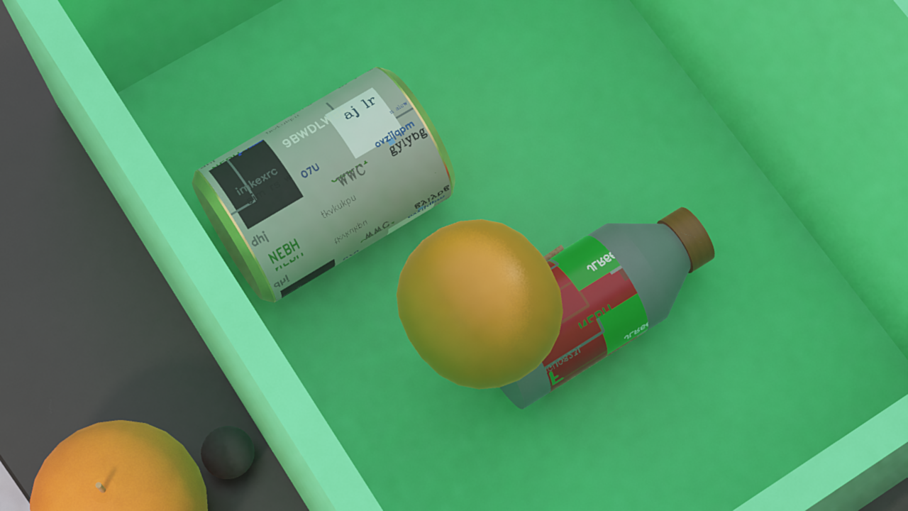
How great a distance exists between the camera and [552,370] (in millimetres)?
783

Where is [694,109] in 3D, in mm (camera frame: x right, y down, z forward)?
(125, -76, 876)

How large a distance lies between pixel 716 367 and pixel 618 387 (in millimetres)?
49

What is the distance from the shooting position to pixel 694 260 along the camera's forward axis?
2.654 feet

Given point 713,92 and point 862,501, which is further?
point 713,92

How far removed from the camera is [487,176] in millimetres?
863

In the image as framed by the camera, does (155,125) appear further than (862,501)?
Yes

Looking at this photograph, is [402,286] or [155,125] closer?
[402,286]

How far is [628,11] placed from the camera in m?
0.896

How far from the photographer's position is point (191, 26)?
867 millimetres

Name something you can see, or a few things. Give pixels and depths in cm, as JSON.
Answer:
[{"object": "can", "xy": [325, 183], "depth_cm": 78.5}, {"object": "ball", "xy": [228, 452], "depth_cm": 79.1}]

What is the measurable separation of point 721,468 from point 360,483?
27.6cm

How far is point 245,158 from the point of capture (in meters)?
0.792

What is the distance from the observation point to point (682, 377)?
0.825 meters

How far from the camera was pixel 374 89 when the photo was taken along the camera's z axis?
802mm

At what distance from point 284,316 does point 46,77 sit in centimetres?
16.4

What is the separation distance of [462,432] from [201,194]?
170mm

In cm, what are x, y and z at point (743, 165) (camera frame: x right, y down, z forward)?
(14.9, -4.7, 86.5)
